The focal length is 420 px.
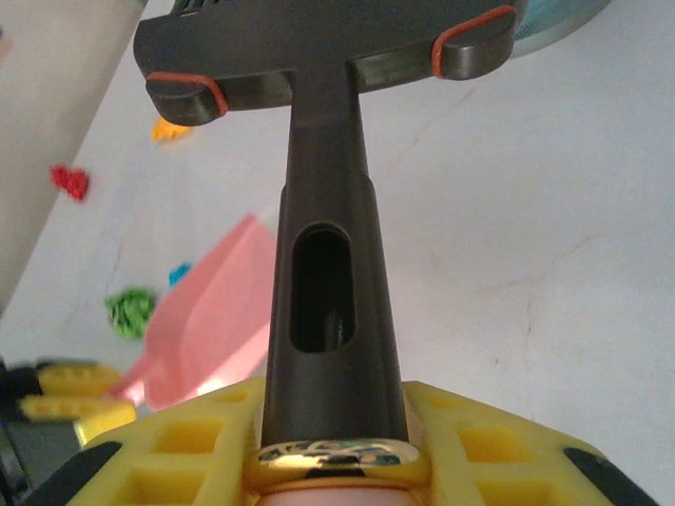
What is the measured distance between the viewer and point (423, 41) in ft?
0.403

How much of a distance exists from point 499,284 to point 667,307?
0.098 m

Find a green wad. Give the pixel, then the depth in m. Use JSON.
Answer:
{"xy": [130, 311], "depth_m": 0.431}

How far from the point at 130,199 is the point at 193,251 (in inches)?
6.20

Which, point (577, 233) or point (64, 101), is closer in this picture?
point (577, 233)

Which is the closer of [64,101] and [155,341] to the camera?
[155,341]

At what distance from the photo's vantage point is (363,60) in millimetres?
125

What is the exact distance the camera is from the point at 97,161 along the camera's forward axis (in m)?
0.610

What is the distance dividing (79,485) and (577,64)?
0.407 meters

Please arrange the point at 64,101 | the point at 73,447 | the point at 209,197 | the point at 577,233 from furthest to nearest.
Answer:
the point at 64,101 → the point at 209,197 → the point at 577,233 → the point at 73,447

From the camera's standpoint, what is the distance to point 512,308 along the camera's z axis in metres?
0.290

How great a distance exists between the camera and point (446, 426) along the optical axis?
0.235 feet

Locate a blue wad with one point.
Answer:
[179, 274]

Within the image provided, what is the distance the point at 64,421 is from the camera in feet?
0.815

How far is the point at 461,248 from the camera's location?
0.322 meters

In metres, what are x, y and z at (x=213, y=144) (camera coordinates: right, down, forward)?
(-0.148, -0.132, 0.502)

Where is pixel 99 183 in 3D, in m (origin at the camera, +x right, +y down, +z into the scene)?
(-0.336, -0.099, 0.587)

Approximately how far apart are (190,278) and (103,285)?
22.5cm

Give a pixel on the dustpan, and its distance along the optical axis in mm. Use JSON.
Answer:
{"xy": [212, 316], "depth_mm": 332}

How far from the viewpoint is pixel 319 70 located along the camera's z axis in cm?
12.3
